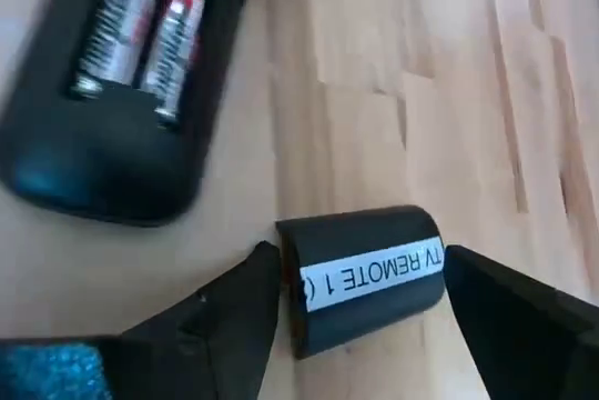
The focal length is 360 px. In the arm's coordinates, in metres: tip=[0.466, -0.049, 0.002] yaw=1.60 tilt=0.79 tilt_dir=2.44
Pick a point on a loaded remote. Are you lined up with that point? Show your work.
Loaded remote: at (120, 106)
Spot straight below the gripper: (367, 262)
Error right in the image ≈ -0.068 m
Error up in the image ≈ 0.030 m
Image right, in the arm's axes = (cos(yaw), sin(yaw)) = (cos(1.60), sin(1.60)) = (-0.029, 1.000)
Image up, in the arm's axes = (-sin(yaw), cos(yaw)) = (-1.000, -0.029)
Move = error right × image right + error up × image up = -0.068 × (-0.029, 1.000) + 0.030 × (-1.000, -0.029) = (-0.028, -0.069) m
Goal = tip + move = (0.466, -0.049) + (-0.028, -0.069) = (0.438, -0.118) m
Distance to move = √((-0.028)² + (-0.069)²) = 0.074 m
Lined up (within 0.02 m)? 0.074 ≥ 0.02, so no
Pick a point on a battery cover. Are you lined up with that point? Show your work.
Battery cover: at (362, 277)
Spot straight below the gripper: (367, 262)
Error right in the image ≈ -0.006 m
Error up in the image ≈ -0.005 m
Image right, in the arm's axes = (cos(yaw), sin(yaw)) = (cos(1.60), sin(1.60)) = (-0.029, 1.000)
Image up, in the arm's axes = (-sin(yaw), cos(yaw)) = (-1.000, -0.029)
Move = error right × image right + error up × image up = -0.006 × (-0.029, 1.000) + (-0.005) × (-1.000, -0.029) = (0.005, -0.006) m
Goal = tip + move = (0.466, -0.049) + (0.005, -0.006) = (0.471, -0.055) m
Distance to move = √(0.005² + (-0.006)²) = 0.008 m
Lined up (within 0.02 m)? 0.008 < 0.02, so yes
